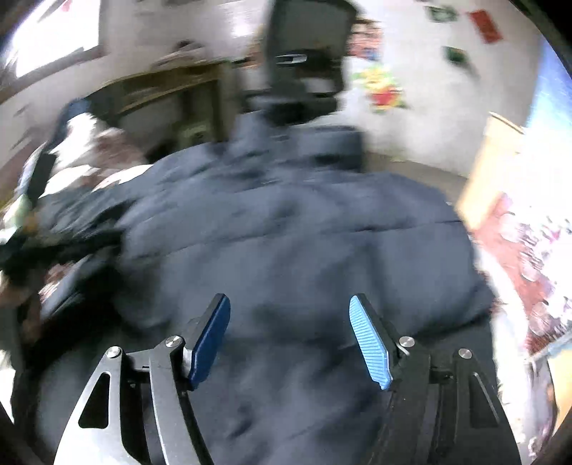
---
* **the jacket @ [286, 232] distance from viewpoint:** 19.1 centimetres.
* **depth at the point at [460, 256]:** 16.7 centimetres.
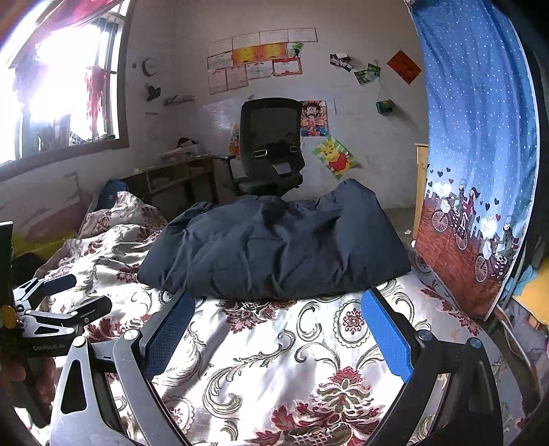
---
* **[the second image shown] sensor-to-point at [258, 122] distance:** 108.8 centimetres.
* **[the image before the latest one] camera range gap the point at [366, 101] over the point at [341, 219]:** 115.7 centimetres.
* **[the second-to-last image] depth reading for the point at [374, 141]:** 158.5 centimetres.
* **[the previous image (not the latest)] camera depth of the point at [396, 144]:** 156.0 centimetres.
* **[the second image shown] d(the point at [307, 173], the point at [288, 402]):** 201.1 centimetres.
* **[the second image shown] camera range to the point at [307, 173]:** 202.6 centimetres.
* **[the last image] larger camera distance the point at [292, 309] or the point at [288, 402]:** The point at [292, 309].
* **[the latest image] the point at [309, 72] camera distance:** 161.1 centimetres.
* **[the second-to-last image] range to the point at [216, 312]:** 9.5 centimetres.
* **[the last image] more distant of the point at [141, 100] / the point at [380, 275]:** The point at [141, 100].
